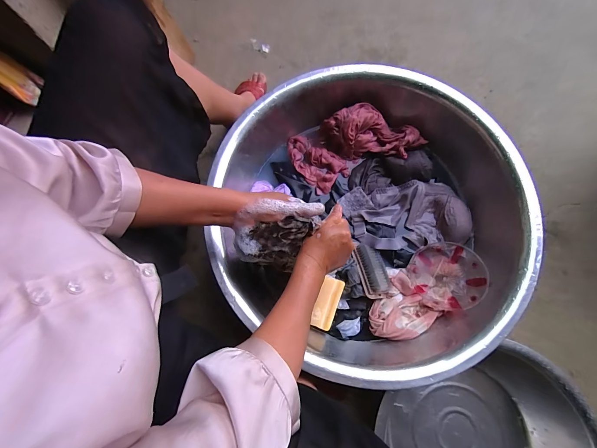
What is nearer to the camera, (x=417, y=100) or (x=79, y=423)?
(x=79, y=423)

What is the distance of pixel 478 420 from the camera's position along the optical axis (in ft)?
1.993

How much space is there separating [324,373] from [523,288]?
39.5 cm

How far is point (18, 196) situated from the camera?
0.215m

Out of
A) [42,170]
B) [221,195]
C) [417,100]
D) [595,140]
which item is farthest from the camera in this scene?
[595,140]

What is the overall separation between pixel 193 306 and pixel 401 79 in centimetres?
71.2

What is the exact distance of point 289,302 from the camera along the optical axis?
37.1cm

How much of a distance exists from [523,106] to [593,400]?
2.595 feet

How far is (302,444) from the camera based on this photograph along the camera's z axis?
0.284 metres

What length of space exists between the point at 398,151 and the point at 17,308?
0.691 m

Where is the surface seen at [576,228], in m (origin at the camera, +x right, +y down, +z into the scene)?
(0.749, 0.011, 0.746)

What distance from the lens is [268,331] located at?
13.36 inches

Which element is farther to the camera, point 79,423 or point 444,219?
point 444,219

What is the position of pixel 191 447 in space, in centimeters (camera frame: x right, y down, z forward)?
(-7.7, 16.2, 20.1)

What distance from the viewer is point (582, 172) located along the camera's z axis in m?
0.797

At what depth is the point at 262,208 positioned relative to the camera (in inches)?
16.04

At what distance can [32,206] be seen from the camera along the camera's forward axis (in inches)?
8.73

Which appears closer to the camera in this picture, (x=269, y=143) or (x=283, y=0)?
(x=269, y=143)

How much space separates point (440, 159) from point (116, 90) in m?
0.702

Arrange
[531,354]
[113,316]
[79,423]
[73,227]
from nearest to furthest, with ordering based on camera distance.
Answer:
[79,423]
[113,316]
[73,227]
[531,354]

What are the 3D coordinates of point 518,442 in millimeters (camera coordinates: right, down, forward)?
(472, 468, 595)

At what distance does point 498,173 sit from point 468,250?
0.192 metres

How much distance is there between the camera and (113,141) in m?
0.362
